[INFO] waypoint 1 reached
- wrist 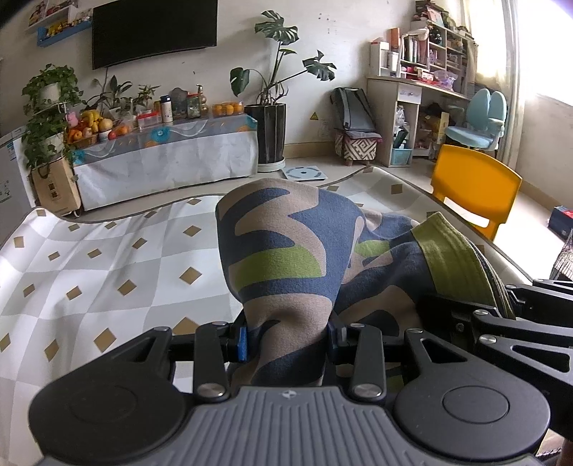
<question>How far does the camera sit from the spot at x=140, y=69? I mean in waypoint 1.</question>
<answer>Approx. 4.3 feet</answer>
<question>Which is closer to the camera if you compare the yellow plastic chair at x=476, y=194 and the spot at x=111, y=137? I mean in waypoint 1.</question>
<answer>The yellow plastic chair at x=476, y=194</answer>
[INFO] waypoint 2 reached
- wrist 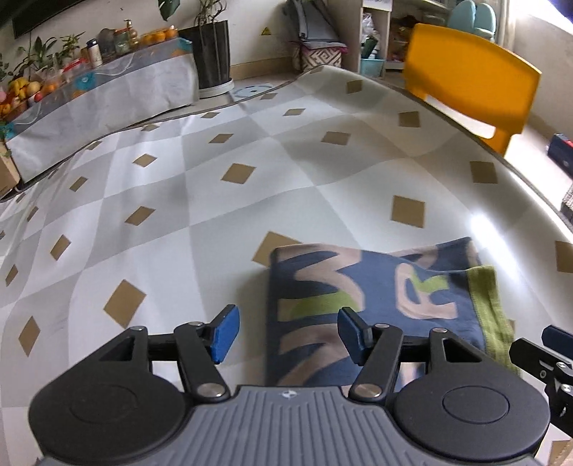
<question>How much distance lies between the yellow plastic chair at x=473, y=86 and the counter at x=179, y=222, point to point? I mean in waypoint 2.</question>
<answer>Approx. 1.9 feet</answer>
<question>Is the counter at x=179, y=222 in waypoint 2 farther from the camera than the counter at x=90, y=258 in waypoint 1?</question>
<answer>Nope</answer>
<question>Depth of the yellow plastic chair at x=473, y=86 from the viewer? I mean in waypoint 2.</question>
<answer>Approx. 1.1 feet</answer>
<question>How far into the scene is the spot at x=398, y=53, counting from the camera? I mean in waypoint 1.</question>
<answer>Approx. 5.4 feet</answer>
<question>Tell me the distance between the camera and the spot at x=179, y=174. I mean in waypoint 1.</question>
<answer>Approx. 5.1 feet</answer>
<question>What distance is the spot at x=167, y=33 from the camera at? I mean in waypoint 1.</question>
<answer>Approx. 3.9 feet</answer>
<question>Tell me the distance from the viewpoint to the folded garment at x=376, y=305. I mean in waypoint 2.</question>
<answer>Approx. 0.6 feet</answer>
